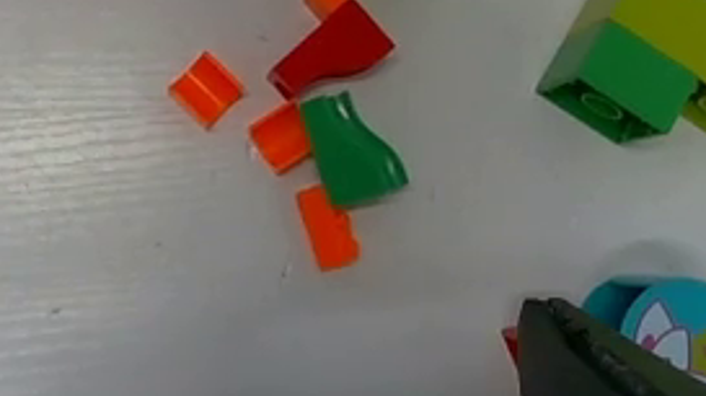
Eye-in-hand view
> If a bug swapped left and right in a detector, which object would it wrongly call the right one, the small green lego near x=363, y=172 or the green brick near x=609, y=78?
The small green lego.
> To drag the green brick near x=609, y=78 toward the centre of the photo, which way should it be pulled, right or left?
Left.
